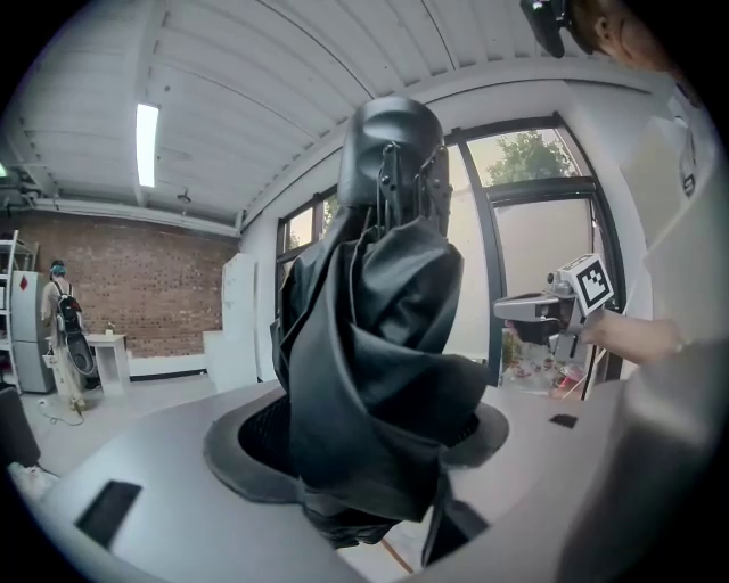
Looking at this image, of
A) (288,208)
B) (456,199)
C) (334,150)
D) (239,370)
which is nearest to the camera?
(456,199)

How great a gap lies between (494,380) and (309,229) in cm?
257.4

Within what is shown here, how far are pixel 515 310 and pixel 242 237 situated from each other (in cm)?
397.3

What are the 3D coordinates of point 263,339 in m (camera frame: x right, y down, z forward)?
(-1.475, 0.723, 2.308)

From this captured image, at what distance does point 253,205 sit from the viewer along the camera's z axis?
2448 mm

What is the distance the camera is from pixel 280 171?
6.170ft

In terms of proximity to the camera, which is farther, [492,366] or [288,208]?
[288,208]

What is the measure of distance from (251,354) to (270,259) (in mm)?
1478

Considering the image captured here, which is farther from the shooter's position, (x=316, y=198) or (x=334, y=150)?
(x=316, y=198)

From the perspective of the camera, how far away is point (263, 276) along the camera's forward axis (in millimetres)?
2380

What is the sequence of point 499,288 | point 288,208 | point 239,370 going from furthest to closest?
point 288,208 → point 239,370 → point 499,288

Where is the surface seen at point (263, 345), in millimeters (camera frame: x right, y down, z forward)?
(-1479, 811, 2303)

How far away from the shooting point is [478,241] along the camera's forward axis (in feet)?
3.463

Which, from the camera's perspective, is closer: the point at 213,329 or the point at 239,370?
the point at 239,370

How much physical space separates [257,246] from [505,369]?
10.690 feet

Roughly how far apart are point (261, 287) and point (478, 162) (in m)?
2.926

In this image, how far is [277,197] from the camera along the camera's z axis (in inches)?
84.90

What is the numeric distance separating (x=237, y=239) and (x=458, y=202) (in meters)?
3.746

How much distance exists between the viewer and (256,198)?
93.12 inches

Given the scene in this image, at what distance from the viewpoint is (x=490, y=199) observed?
3.101 feet

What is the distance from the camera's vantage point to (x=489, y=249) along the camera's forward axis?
0.940 metres

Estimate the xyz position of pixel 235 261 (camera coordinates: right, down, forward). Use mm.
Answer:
(-1834, -436, 2128)

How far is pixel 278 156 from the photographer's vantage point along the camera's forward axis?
1.619m
